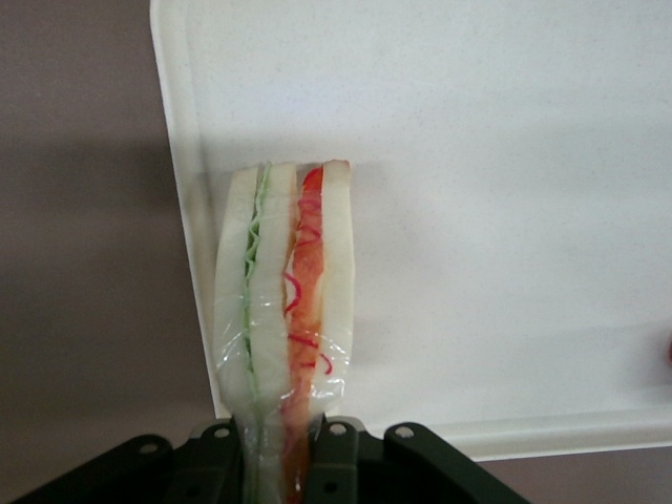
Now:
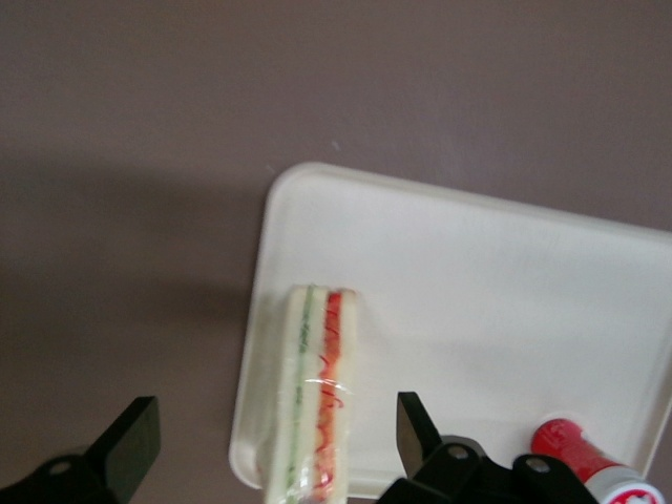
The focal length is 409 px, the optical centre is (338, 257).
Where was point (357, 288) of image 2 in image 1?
[348, 156]
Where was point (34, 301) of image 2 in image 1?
out of view
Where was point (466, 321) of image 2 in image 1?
[543, 177]
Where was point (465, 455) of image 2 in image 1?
on the gripper
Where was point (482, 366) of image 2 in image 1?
[579, 247]
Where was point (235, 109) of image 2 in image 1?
out of view
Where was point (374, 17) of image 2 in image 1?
out of view
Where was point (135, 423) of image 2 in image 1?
on the gripper
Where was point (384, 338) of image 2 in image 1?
[410, 231]
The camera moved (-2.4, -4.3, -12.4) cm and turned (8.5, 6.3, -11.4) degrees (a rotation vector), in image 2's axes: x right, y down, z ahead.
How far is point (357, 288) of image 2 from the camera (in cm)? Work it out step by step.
Same point in image 1: (348, 156)
Lens distortion: small
With the camera's turn undone = (348, 156) rotated by (-8.5, -6.3, 11.4) degrees = (317, 218)
Shift in y = 218 - 288 = -70 px
Pixels from centre = 218 - 257 = -39 px
Depth = (focal length × move down - pixels from centre × move ahead) / shift = (409 × (-4.3) - (-39) × (-12.4)) / (-70) = (-1758.7 - 483.6) / (-70) = -2242.3 / (-70) = 32.0 cm
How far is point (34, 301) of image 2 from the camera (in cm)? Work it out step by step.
Same point in image 1: out of view, so can't triangulate
Depth ≈ 29.4 cm
